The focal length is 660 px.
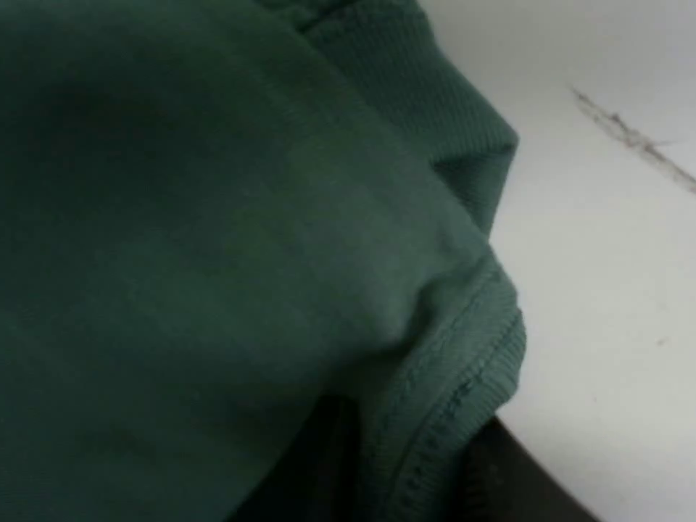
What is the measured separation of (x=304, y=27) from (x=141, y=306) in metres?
0.052

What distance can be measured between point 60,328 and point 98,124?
0.121 ft

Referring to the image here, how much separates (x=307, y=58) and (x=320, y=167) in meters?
0.015

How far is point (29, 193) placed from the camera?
0.358ft

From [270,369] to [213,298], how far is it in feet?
0.050

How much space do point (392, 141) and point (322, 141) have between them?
0.034 ft

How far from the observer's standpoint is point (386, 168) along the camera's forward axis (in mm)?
97

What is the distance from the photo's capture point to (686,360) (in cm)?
10.1

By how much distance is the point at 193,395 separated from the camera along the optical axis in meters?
0.115

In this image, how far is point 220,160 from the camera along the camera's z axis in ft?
0.333

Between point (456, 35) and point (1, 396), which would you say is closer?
point (456, 35)

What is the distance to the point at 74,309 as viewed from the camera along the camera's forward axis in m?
0.114

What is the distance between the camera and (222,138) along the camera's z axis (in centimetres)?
10.0

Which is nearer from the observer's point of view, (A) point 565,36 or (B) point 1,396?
(A) point 565,36

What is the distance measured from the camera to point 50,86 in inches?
4.02

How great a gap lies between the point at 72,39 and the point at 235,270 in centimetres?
4.1

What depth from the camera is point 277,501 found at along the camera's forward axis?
80 millimetres

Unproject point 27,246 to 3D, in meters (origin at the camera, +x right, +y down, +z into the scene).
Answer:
(-0.053, -0.002, 0.113)

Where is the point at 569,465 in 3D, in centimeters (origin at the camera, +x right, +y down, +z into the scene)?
(3.8, 3.5, 11.1)

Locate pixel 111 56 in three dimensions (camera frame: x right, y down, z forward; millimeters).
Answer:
(-34, -30, 99)
